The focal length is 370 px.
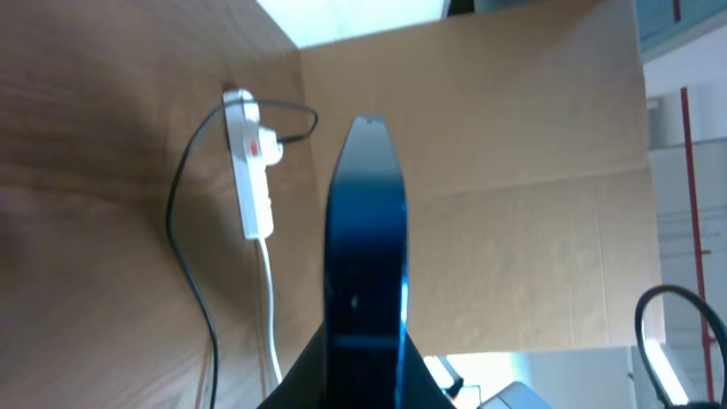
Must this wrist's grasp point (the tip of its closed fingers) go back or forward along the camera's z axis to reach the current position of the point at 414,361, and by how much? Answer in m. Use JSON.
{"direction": "back", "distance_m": 0.027}

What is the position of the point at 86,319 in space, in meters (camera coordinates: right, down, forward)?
(-0.202, 0.083, 0.264)

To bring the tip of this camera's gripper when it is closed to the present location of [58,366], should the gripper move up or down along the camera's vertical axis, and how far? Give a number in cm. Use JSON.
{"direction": "down", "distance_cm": 7.2}

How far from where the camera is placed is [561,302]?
88.5 centimetres

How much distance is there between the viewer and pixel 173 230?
1.228ft

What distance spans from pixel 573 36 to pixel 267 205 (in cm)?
78.6

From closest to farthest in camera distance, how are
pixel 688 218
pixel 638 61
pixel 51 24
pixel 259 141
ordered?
pixel 51 24 → pixel 259 141 → pixel 638 61 → pixel 688 218

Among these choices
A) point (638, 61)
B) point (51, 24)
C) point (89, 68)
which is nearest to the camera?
point (51, 24)

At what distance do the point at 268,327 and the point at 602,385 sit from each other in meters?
3.71

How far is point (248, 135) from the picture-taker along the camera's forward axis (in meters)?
0.50

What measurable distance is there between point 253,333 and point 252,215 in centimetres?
16.5

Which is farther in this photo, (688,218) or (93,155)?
(688,218)

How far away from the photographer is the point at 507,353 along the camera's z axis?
0.92 metres

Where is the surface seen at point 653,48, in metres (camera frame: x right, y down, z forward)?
(1.291, -0.707, 1.645)

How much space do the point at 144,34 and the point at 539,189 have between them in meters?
0.82

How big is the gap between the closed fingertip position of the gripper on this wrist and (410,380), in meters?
0.04

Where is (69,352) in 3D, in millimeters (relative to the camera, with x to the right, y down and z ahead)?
(-202, 100, 248)

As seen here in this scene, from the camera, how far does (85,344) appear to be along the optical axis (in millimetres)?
260

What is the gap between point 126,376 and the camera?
0.956 feet

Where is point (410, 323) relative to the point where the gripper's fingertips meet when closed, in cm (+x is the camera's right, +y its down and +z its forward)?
(11.4, 27.2, 86.0)

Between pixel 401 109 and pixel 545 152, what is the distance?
1.176ft

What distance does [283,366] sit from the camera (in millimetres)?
601

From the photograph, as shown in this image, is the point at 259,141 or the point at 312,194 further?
the point at 312,194

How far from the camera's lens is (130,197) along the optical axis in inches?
12.59

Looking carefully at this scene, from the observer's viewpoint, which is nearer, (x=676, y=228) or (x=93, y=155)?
(x=93, y=155)

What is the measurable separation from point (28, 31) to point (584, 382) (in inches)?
158.78

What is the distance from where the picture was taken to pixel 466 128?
2.935 feet
